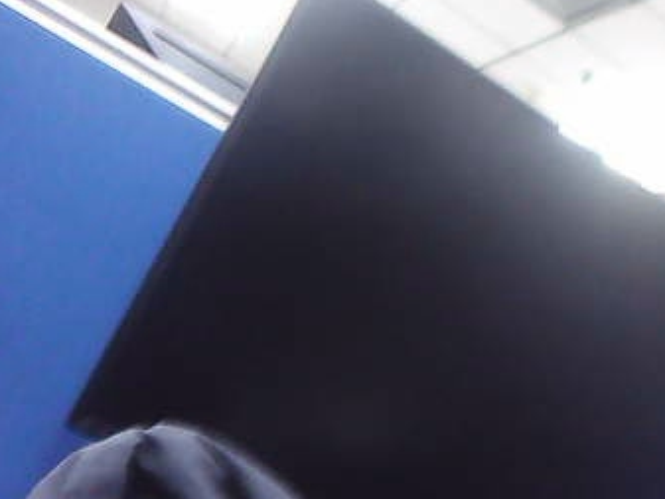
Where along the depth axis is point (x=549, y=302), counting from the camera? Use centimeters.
69.4 centimeters

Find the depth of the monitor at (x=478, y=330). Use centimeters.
68.2 centimeters

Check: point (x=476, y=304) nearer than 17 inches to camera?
no

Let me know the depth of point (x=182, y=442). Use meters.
0.408 meters

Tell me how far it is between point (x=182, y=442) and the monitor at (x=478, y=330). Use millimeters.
327 millimeters

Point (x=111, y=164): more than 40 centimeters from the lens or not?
yes

